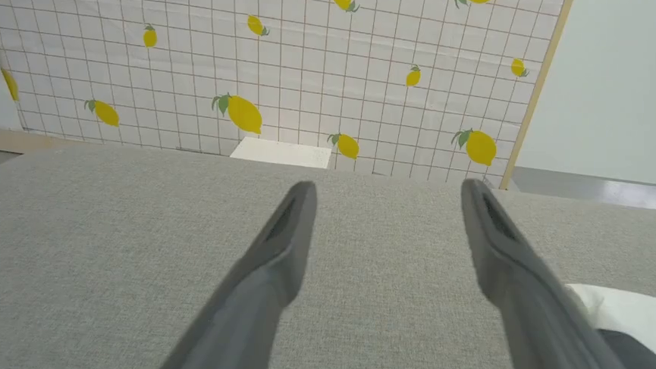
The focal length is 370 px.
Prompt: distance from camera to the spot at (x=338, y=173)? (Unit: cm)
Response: 43.8 cm

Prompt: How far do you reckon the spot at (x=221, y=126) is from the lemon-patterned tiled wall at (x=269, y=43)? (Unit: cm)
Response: 25.3 cm

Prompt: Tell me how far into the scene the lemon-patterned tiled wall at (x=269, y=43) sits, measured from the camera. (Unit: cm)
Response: 84.7 cm

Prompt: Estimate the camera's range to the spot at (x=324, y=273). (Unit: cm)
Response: 29.0 cm

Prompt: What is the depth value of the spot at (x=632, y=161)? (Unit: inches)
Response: 42.3 in

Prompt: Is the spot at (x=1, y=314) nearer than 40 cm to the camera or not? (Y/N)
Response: Y

